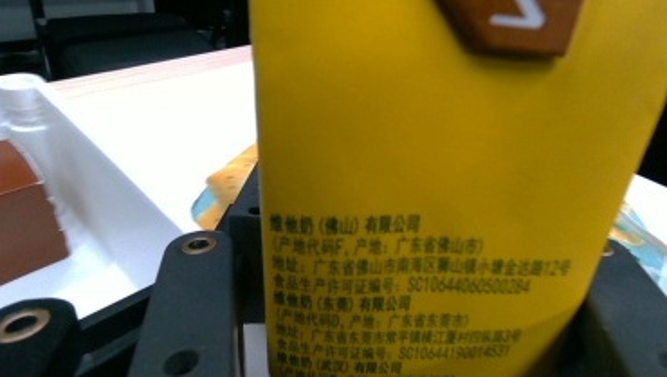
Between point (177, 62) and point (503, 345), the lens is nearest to point (503, 345).
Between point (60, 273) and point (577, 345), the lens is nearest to point (577, 345).
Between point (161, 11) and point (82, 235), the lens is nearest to point (82, 235).
